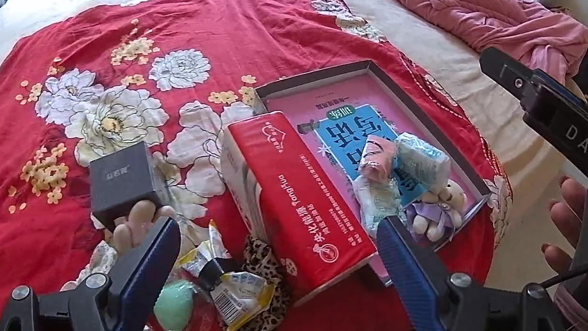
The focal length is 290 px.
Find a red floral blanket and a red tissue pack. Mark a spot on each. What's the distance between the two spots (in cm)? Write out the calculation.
Red floral blanket: at (162, 70), depth ≈ 46.4 cm
Red tissue pack: at (287, 202), depth ≈ 24.8 cm
Offset in the image plane ≈ 27.0 cm
Depth offset = 46.4 − 24.8 = 21.6 cm
Straight-line distance = √(offset in the image plane² + depth offset²) = √(27.0² + 21.6²) = 34.6 cm
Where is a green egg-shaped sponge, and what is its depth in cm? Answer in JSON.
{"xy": [173, 309], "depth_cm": 22.5}
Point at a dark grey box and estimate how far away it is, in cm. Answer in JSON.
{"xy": [125, 178], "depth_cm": 27.0}
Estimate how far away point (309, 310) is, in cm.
26.4
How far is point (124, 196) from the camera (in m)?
0.26
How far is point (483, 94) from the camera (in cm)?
52.8
